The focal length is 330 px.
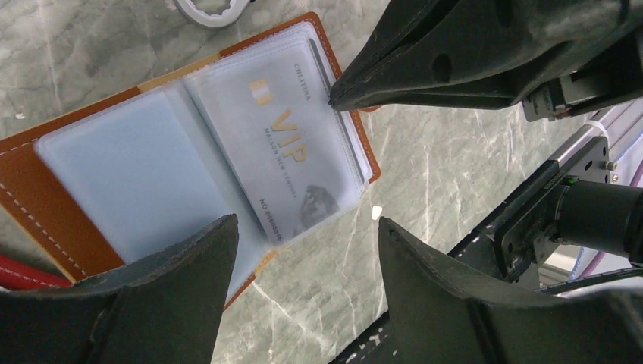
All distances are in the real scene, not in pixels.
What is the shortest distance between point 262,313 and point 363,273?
72mm

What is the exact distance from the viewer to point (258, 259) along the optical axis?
0.550ft

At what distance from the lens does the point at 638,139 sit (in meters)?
0.408

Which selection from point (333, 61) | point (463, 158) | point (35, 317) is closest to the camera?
point (35, 317)

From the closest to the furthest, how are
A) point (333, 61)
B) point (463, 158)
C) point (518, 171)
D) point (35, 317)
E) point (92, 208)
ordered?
1. point (35, 317)
2. point (92, 208)
3. point (333, 61)
4. point (463, 158)
5. point (518, 171)

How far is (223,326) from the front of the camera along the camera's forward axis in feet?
0.580

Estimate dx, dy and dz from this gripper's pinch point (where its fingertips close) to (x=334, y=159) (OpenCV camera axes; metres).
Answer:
(0.014, -0.031, 0.028)

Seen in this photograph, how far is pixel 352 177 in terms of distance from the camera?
7.28 inches

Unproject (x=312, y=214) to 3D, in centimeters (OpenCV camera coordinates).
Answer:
(-0.5, 1.6, 17.5)

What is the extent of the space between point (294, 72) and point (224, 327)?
0.140 m

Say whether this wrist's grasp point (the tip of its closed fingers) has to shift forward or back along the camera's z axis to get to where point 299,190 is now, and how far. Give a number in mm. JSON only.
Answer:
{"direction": "forward", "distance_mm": 21}

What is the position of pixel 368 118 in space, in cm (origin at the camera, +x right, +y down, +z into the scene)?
(3.0, -4.1, 20.4)

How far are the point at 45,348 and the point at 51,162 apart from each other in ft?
0.221

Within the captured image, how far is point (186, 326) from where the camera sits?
0.092 meters

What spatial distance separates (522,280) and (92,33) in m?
0.367

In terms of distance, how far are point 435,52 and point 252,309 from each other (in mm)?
158

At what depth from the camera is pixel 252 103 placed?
152 millimetres

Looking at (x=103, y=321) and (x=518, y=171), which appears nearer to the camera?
(x=103, y=321)

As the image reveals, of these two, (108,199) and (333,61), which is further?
(333,61)

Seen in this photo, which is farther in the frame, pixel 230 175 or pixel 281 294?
pixel 281 294

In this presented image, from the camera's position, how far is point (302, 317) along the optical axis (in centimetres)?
20.2

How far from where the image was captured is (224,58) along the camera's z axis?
0.491 ft

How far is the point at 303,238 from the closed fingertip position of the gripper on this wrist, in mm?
47

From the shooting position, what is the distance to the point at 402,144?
0.221 metres

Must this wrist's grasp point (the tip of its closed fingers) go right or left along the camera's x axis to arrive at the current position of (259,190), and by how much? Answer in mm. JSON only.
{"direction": "left", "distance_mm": 24}

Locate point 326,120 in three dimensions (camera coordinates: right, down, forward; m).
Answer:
(0.003, -0.033, 0.170)

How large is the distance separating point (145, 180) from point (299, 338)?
13.8 cm
